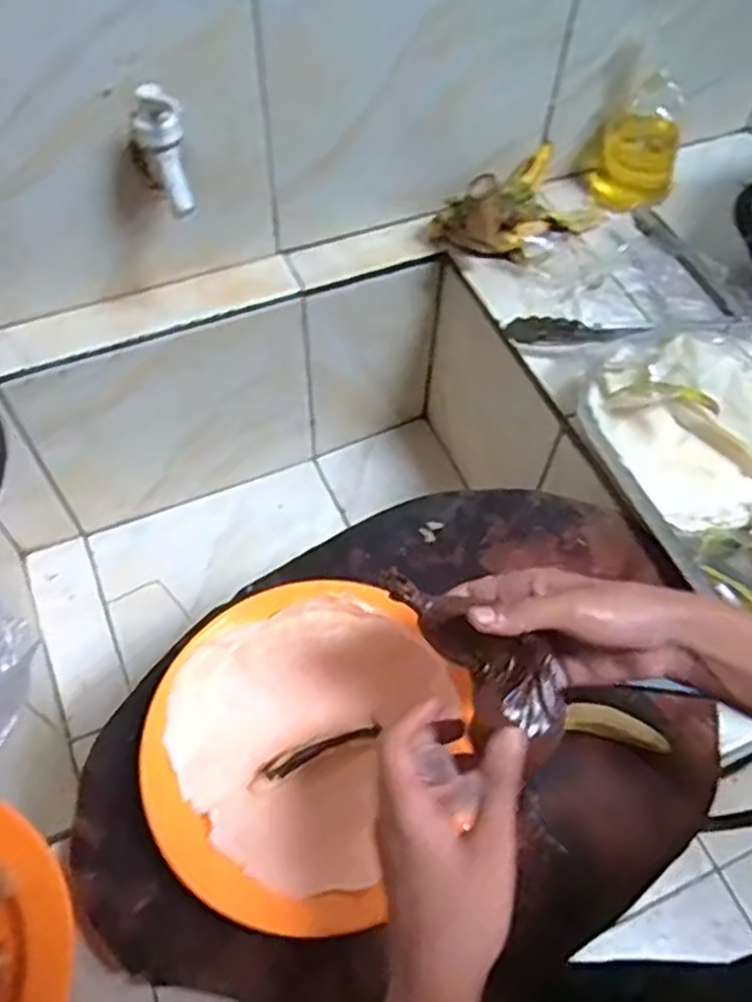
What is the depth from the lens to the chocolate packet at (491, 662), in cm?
39.7
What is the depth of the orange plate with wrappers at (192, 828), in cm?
48.3
